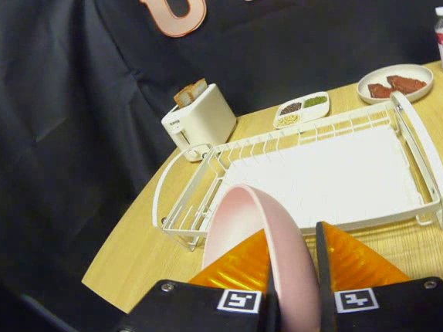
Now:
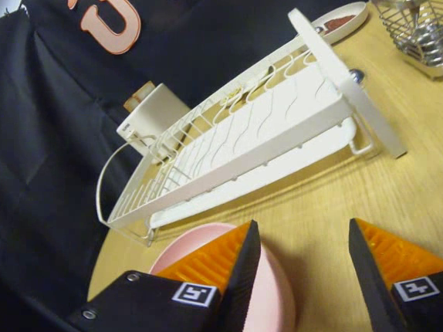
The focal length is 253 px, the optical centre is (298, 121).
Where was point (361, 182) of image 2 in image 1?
[416, 242]
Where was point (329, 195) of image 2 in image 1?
[390, 246]
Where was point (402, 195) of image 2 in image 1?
[441, 258]
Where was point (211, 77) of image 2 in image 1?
[258, 87]
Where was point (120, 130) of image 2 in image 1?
[166, 122]
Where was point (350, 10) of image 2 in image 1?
[416, 73]
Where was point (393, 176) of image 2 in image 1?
[439, 243]
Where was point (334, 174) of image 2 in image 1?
[396, 231]
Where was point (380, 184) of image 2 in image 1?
[429, 246]
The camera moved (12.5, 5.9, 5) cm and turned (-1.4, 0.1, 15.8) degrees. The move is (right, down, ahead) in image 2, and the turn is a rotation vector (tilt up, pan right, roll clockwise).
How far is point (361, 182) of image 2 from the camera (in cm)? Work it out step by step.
Match in image 1: (416, 242)
Lens distortion: too large to triangulate
Depth ≈ 19.5 cm
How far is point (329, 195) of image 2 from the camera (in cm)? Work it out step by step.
Match in image 1: (390, 246)
Lens distortion: too large to triangulate
Depth ≈ 20.4 cm
